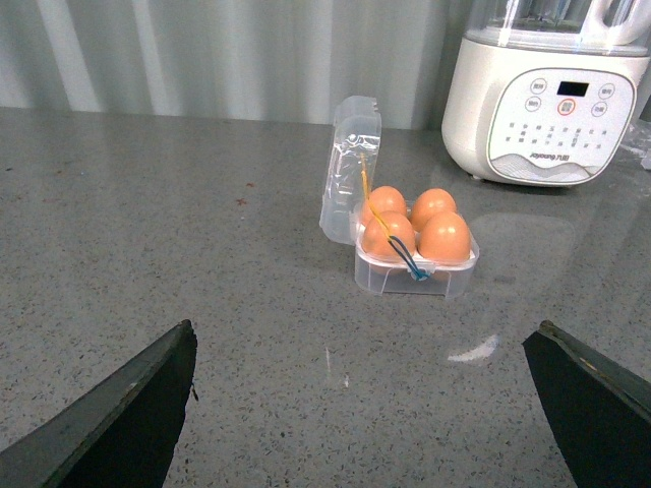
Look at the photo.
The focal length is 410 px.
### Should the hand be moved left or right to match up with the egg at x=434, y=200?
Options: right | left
right

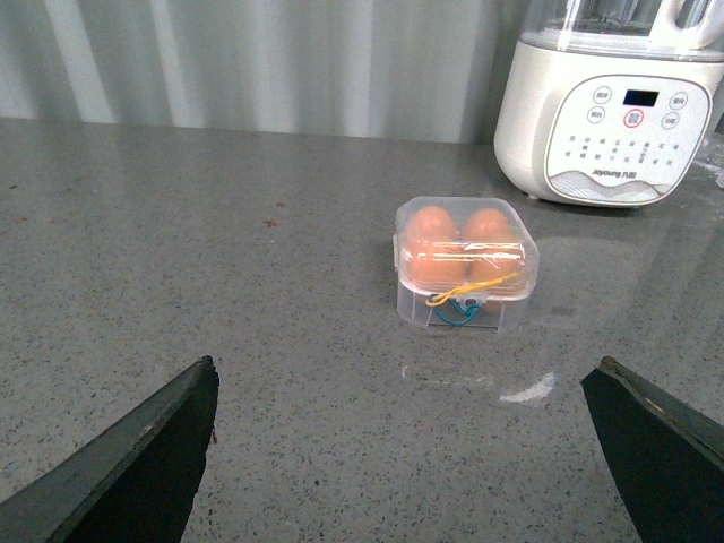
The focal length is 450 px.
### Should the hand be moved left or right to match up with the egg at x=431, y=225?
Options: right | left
right

